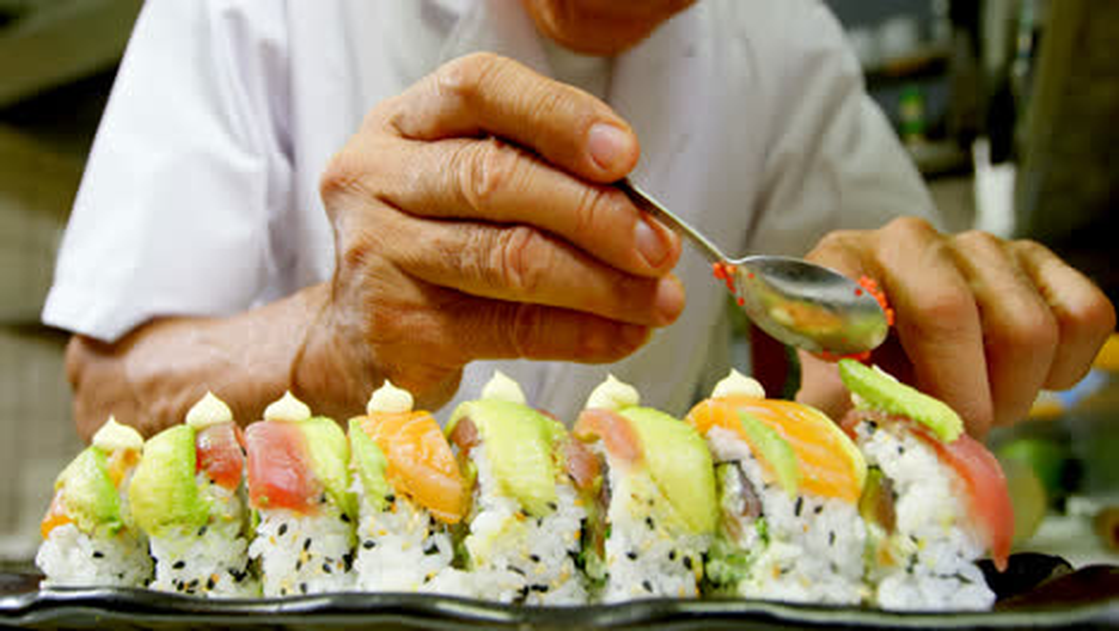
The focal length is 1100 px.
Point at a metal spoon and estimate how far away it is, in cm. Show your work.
Pixel: (790, 292)
Endpoints: (618, 185), (881, 342)
Span in pixels = sqrt((881 - 618)^2 + (342 - 185)^2) = 306 px
True span ≈ 9.4 cm
Depth = focal length * true span / span in pixels = 1100 * 9.4 / 306 = 33.8 cm
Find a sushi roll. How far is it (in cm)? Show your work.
Pixel: (926, 498)
Endpoints: (881, 371), (962, 608)
Span in pixels = sqrt((962 - 881)^2 + (608 - 371)^2) = 250 px
True span ≈ 6.0 cm
Depth = focal length * true span / span in pixels = 1100 * 6.0 / 250 = 26.4 cm
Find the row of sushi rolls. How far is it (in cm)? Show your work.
Pixel: (546, 503)
Endpoints: (51, 510), (1005, 495)
Span in pixels = sqrt((1005 - 51)^2 + (510 - 495)^2) = 954 px
True span ≈ 23.9 cm
Depth = focal length * true span / span in pixels = 1100 * 23.9 / 954 = 27.6 cm
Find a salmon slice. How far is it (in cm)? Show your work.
Pixel: (799, 433)
Endpoints: (708, 400), (864, 476)
Span in pixels = sqrt((864 - 708)^2 + (476 - 400)^2) = 174 px
True span ≈ 4.2 cm
Depth = focal length * true span / span in pixels = 1100 * 4.2 / 174 = 26.6 cm
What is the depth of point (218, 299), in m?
0.485
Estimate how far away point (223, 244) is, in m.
0.482
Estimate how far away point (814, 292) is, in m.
0.334
